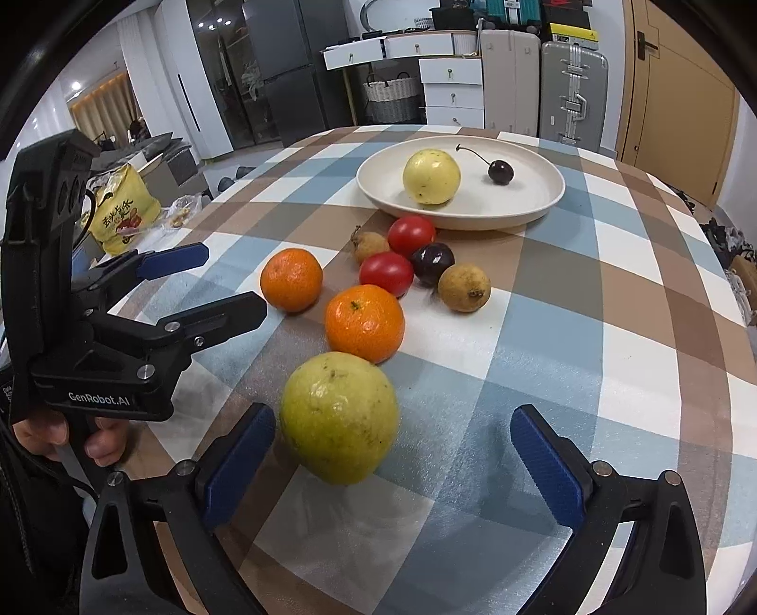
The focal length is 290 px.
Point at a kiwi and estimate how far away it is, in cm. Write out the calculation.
Location: (463, 285)
Edge pixels: (438, 288), (490, 288)
Apparent span = 490 - 438 = 52 px
Physical span ≈ 2.9 cm
Depth = focal length * physical span / apparent span = 290 * 2.9 / 52 = 16.2 cm
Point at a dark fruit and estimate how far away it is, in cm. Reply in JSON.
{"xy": [429, 261], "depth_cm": 17.0}
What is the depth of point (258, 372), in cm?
16.4
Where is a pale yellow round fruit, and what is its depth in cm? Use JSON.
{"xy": [432, 171], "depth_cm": 20.2}
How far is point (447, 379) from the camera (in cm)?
14.5
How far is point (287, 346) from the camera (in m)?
0.17
